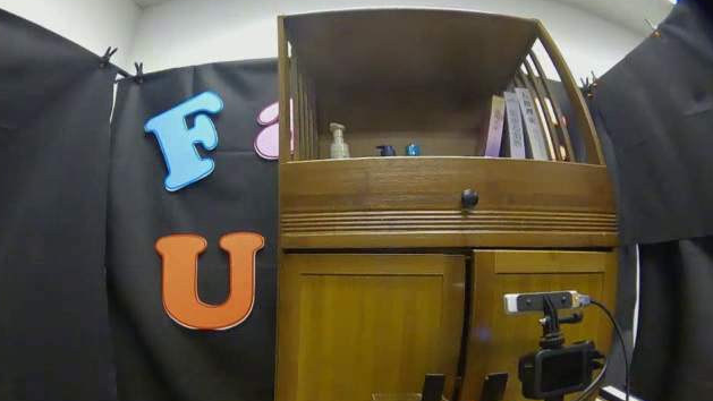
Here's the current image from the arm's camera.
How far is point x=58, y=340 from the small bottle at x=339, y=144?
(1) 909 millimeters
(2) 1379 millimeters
1
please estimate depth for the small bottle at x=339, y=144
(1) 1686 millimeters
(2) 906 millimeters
2
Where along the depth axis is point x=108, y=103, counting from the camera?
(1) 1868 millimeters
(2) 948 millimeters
2
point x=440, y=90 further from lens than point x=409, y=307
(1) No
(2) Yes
2
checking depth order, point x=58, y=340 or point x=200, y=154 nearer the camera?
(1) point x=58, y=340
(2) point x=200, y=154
1
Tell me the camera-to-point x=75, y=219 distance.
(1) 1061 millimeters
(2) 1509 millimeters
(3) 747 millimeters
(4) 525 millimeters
3
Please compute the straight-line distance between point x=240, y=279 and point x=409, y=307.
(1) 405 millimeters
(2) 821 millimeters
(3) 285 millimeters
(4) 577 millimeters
4
